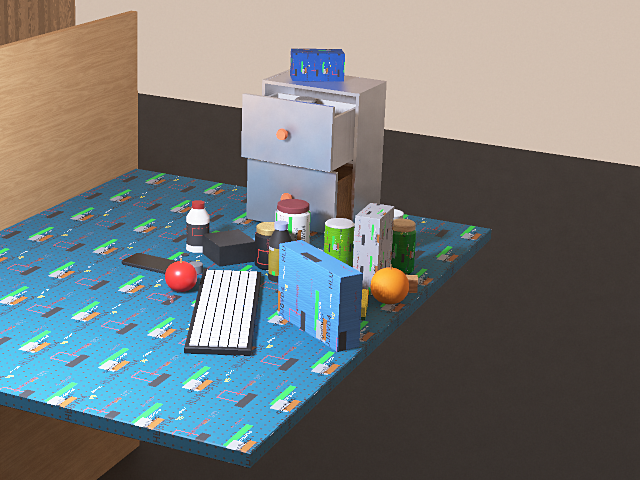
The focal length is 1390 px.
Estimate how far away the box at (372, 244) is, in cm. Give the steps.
Actual span ≈ 19.6 cm
Opposite edges: (370, 294), (375, 204)
Apparent span = √((375 - 370)² + (294 - 204)²) = 90 px
Depth = focal length × actual span / apparent span = 1390 × 19.6 / 90 = 302.7 cm
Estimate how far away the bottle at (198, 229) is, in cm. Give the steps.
Actual span ≈ 12.3 cm
Opposite edges: (198, 200), (198, 252)
Apparent span = 252 - 200 = 52 px
Depth = focal length × actual span / apparent span = 1390 × 12.3 / 52 = 328.8 cm
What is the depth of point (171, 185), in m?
3.732
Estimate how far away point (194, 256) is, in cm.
321.1
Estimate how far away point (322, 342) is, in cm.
276.3
